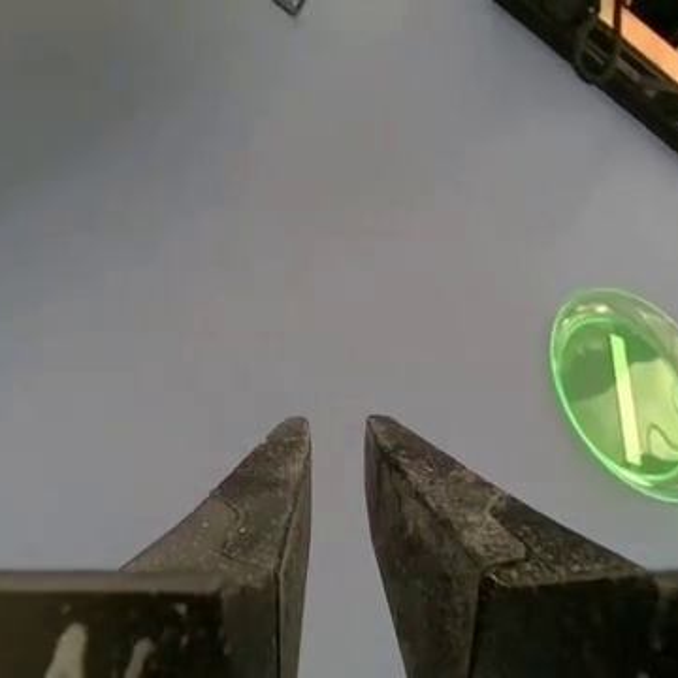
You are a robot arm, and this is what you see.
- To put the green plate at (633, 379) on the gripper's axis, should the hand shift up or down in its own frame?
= down
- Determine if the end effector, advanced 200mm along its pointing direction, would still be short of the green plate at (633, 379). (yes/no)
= yes
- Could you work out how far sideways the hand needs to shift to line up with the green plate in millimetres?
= right by 232
